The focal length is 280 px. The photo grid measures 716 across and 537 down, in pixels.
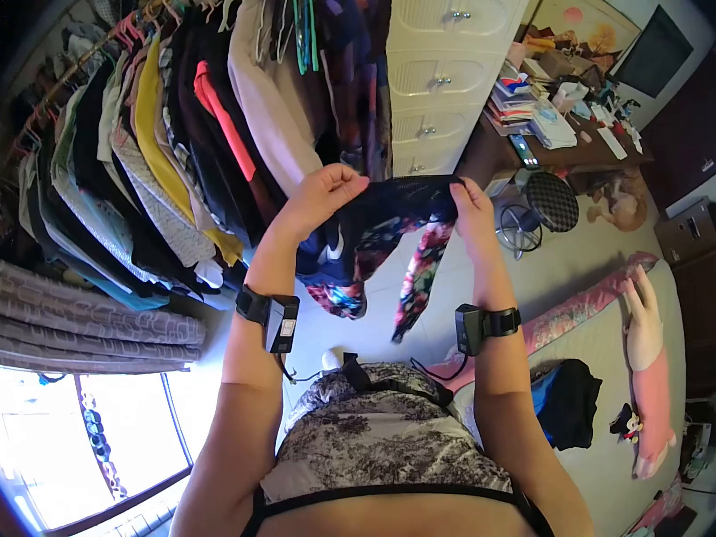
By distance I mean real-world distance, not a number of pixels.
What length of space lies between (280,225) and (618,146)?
5.232 feet

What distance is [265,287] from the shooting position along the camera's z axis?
0.322 metres

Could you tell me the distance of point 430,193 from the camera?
1.243 feet

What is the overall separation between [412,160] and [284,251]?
3.176 feet

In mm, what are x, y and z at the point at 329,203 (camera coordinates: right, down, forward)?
(-36, -81, 337)

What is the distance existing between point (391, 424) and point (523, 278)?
1.448 m

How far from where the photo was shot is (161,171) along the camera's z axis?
16.45 inches

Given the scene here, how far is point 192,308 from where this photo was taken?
1.307 metres

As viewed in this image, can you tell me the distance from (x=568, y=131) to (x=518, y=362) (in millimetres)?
1091

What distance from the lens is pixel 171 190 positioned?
464 millimetres

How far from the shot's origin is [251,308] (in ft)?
1.016

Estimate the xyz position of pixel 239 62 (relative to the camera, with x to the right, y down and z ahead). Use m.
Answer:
(-0.190, -0.321, 0.312)

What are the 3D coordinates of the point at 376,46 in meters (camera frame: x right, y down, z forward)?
(0.030, -0.461, 0.435)

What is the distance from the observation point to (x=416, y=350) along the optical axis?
1.494m

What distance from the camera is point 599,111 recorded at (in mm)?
873

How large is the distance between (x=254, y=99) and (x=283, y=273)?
0.967ft

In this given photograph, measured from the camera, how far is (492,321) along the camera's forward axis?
1.115 ft

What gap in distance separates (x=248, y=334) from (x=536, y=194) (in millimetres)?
1281

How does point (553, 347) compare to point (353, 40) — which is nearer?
point (353, 40)
